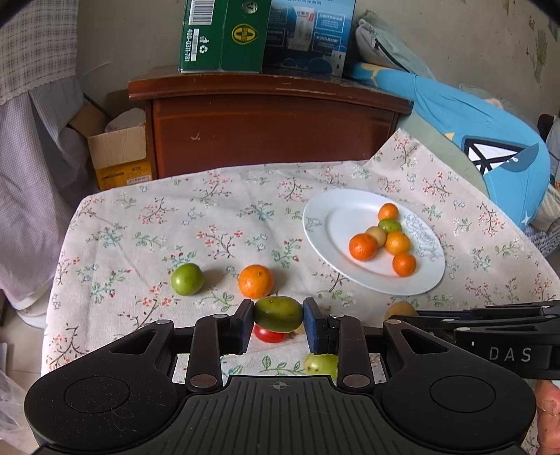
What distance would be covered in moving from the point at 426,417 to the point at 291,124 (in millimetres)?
419

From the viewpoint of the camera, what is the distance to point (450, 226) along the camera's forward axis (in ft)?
1.250

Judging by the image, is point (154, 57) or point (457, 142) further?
point (154, 57)

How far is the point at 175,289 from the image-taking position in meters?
0.225

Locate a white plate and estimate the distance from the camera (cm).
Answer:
(322, 224), 32.9 cm

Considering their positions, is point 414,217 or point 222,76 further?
point 414,217

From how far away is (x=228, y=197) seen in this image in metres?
0.365

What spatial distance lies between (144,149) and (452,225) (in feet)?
1.921

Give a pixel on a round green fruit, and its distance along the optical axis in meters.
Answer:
(187, 279), 0.223 meters

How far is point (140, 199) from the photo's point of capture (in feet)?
1.102

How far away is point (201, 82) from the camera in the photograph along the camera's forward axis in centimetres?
28.7

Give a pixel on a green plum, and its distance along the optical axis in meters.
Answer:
[278,314], 0.143 meters

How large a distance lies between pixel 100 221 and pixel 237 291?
0.217 metres

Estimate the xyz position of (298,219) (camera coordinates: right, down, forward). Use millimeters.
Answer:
(23, -30, 348)

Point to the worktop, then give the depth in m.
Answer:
(244, 209), 0.347 m

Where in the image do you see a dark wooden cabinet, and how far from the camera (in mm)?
(269, 122), 379 mm

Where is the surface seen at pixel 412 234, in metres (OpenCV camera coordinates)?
(0.194, -0.011, 0.352)

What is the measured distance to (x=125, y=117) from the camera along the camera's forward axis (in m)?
0.523

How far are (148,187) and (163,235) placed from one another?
0.365 ft

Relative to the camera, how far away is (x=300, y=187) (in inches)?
15.64

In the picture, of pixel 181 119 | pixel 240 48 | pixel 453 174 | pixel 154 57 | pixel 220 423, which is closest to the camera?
pixel 220 423

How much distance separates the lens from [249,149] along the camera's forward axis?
0.401 metres
